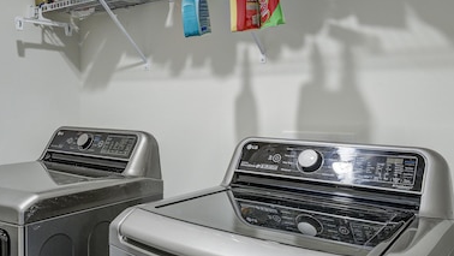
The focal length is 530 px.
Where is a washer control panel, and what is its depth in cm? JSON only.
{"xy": [335, 165], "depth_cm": 161.7}
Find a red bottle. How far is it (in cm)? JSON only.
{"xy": [243, 1], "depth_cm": 171.5}
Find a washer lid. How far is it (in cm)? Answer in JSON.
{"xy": [245, 248], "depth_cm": 119.8}
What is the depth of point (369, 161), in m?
1.574
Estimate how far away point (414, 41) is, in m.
1.713
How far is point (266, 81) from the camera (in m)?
2.068
